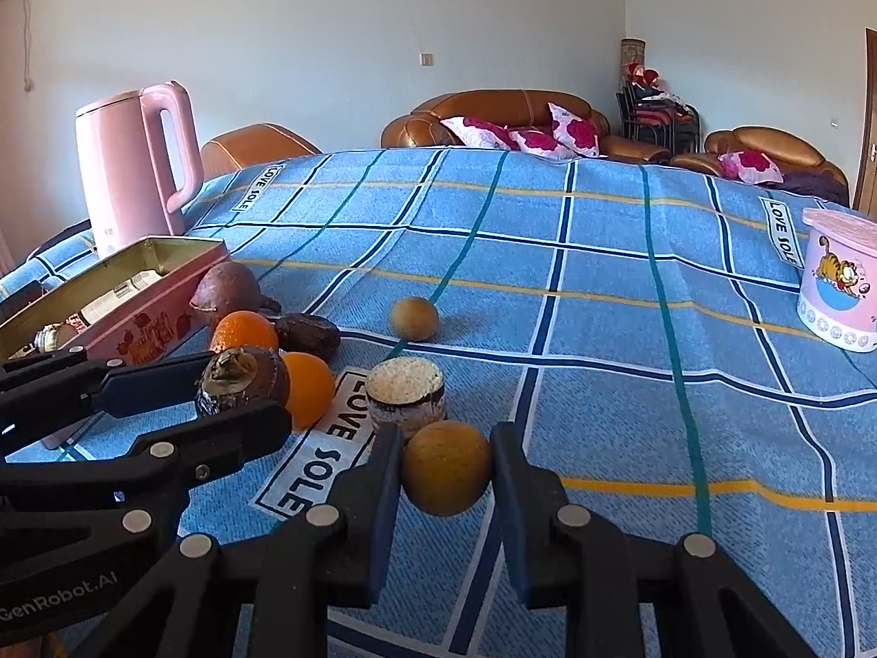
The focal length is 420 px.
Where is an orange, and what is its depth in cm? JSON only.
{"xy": [308, 374], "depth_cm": 18.2}
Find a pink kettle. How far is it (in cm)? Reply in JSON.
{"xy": [133, 200], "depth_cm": 40.6}
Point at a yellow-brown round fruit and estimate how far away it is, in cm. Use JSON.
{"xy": [446, 461], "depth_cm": 10.5}
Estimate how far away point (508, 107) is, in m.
2.684
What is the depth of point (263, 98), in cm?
201.3
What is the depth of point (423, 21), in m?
2.316
